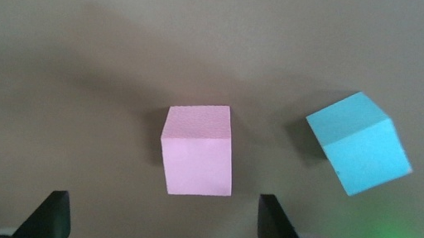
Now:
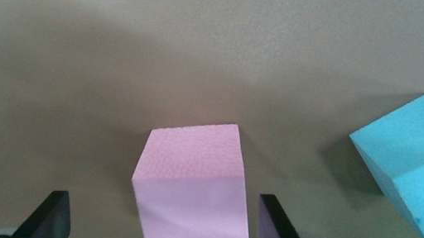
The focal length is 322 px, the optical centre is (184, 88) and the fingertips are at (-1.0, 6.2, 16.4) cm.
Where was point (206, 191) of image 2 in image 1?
[207, 149]
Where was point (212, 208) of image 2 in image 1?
[210, 160]
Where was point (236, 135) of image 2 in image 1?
[228, 114]
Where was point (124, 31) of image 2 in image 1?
[155, 38]
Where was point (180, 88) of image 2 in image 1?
[191, 79]
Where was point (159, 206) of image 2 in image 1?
[176, 156]
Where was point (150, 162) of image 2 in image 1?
[171, 128]
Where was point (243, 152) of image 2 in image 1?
[231, 125]
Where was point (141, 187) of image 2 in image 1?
[165, 143]
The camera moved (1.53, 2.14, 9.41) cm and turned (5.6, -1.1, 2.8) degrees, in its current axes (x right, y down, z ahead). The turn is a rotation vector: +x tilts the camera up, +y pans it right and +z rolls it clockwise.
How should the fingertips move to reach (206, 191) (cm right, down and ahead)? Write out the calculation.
Match in image 1: (207, 149)
Lens distortion: small, but the point shifts too little to triangulate reliably
Estimated depth ≈ 16.7 cm
Right of the camera = (x − centre x) × depth / focal length = (206 − 184) × 16.7 / 322 = 1.1 cm
Down from the camera = (y − centre y) × depth / focal length = (191 − 88) × 16.7 / 322 = 5.3 cm
From the fingertips = (right, down, depth) − fingertips = (1.1, 5.3, 16.7) − (-1.0, 6.2, 16.4) = (2.1, -0.9, 0.3) cm
Would closing now pinch that exact spot? maybe
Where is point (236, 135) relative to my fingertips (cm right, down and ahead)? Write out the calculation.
Match in image 1: (228, 114)
Lens distortion: small
Without the rotation = (228, 114) rotated by (-5.6, 1.1, -2.8) degrees = (237, 144)
Disparity in y = 144 − 135 = 9 px, too small to triangulate
Estimated depth ≈ 20.6 cm
Right of the camera = (x − centre x) × depth / focal length = (236 − 184) × 20.6 / 322 = 3.3 cm
Down from the camera = (y − centre y) × depth / focal length = (135 − 88) × 20.6 / 322 = 3.0 cm
From the fingertips = (right, down, depth) − fingertips = (3.3, 3.0, 20.6) − (-1.0, 6.2, 16.4) = (4.3, -3.2, 4.2) cm
Would closing now pinch that exact spot? no
